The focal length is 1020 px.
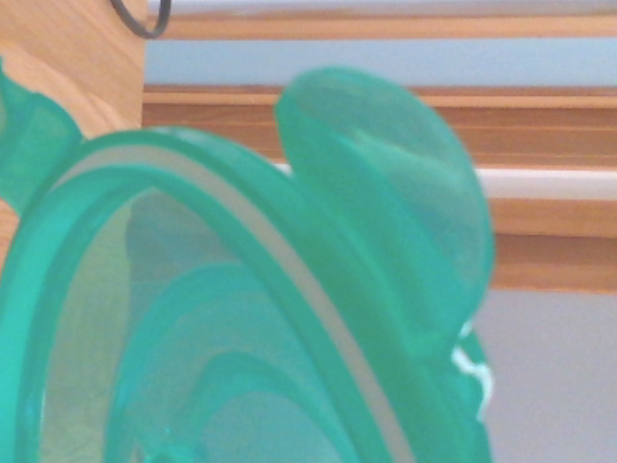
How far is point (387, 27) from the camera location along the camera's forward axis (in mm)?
1088

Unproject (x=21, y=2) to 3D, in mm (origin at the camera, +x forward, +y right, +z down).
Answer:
(470, -134, -107)

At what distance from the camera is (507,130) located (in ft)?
4.46

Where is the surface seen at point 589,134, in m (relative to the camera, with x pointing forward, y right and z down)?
(1.350, 0.356, -0.124)

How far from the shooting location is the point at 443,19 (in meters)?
1.08

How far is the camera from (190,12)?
3.622ft

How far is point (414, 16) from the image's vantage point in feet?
3.54

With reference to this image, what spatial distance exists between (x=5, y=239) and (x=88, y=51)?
142 mm

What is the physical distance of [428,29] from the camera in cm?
108.2

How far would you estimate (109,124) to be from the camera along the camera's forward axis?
0.59 m

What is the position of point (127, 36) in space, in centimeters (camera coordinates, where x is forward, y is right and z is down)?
(62.2, -11.1, -12.0)

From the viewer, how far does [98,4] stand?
1.877ft

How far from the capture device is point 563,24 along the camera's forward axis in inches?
41.48
